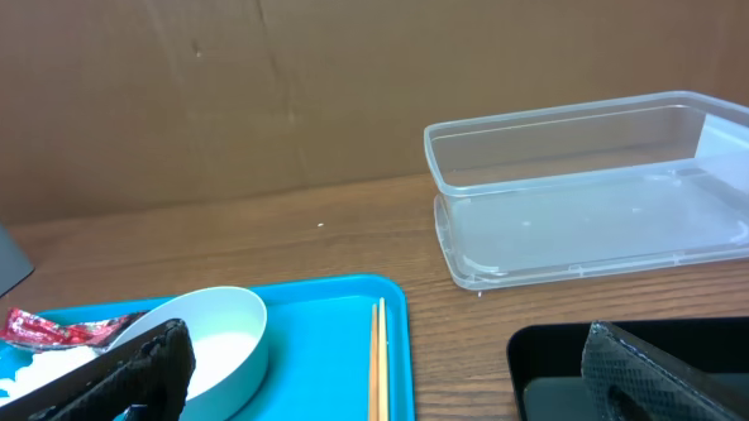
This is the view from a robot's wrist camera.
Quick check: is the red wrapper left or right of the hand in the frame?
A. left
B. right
A. left
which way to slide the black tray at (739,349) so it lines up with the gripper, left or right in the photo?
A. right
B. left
B. left
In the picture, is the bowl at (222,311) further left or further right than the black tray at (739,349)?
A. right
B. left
B. left
